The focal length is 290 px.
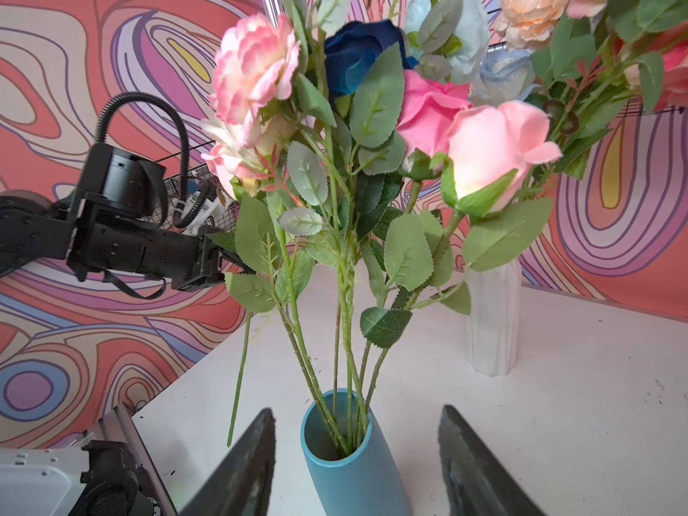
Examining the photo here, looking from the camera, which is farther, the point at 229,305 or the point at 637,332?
the point at 229,305

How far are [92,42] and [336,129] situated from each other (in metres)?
0.64

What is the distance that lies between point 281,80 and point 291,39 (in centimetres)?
2.1

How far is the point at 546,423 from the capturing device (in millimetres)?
421

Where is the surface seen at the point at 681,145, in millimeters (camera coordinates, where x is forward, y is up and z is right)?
(432, 164, 531)

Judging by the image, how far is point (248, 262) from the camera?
10.24 inches

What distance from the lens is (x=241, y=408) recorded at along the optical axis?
582 millimetres

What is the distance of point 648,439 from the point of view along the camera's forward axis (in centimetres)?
37.4

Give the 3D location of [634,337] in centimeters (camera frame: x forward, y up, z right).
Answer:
(49.1, -13.1, 51.4)

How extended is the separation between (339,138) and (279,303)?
146 millimetres

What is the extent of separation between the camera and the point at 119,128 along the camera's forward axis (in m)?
0.59

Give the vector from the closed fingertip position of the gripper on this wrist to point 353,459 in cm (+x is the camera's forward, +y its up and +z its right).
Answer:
(15.3, -11.1, 0.4)

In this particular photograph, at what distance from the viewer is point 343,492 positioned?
0.26m

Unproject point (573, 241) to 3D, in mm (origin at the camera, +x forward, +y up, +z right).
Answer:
(589, 33, 485)

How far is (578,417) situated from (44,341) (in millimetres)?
924

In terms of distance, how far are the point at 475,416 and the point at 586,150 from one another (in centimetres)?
38.4

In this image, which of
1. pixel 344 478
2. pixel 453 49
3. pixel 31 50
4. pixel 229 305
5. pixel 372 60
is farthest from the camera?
pixel 229 305

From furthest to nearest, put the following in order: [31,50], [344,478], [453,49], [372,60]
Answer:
[31,50], [344,478], [453,49], [372,60]

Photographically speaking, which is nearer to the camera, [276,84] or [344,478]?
[276,84]

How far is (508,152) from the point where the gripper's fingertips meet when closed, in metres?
0.13

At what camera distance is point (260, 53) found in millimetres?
147

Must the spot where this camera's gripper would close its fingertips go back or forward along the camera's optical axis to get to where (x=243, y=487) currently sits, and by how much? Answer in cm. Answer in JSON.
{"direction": "back", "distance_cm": 3.1}

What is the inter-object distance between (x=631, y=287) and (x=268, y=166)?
72.6 centimetres

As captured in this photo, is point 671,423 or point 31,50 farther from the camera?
point 31,50

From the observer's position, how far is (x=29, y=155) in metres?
0.52

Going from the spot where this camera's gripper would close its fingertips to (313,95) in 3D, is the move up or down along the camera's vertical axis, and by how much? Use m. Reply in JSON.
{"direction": "up", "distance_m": 0.131}

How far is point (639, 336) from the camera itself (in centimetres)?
48.9
